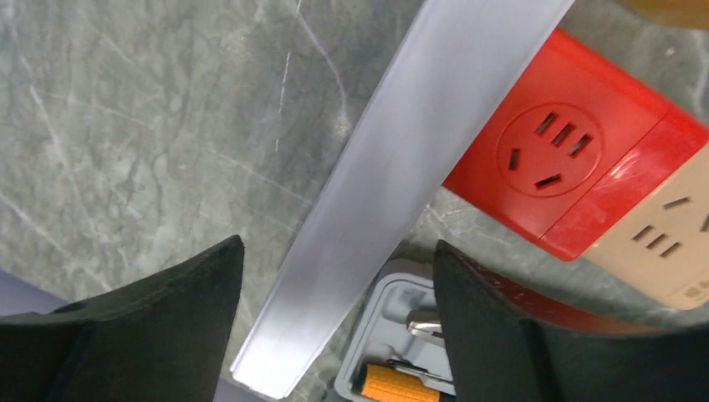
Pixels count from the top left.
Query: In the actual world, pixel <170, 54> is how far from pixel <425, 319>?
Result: 19.9 centimeters
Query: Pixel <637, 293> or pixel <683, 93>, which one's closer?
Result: pixel <683, 93>
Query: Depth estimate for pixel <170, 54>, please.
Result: 17.7 centimeters
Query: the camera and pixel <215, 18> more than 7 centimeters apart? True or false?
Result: true
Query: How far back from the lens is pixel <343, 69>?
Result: 17.1 centimeters
